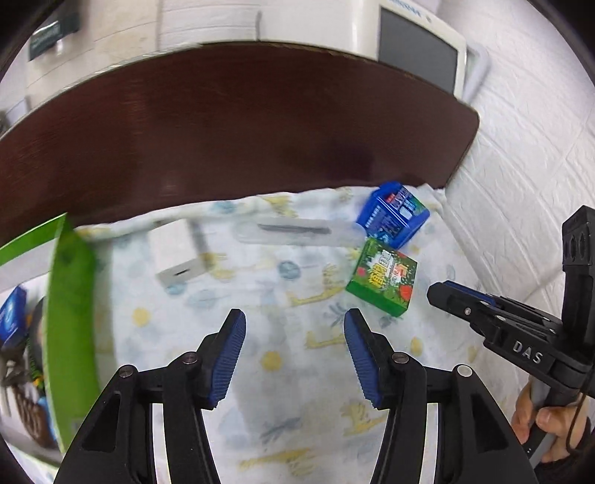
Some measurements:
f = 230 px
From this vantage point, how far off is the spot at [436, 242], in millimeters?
Somewhere near 263 millimeters.
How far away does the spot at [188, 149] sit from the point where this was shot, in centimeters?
The camera is 14 centimeters from the spot at [188, 149].
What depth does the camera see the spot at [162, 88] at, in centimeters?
Around 9 centimeters.
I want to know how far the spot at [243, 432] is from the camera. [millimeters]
It's about 127 millimeters away.
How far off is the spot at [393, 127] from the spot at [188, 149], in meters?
Looks like 0.18 meters.
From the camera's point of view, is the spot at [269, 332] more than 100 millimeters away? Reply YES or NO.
YES
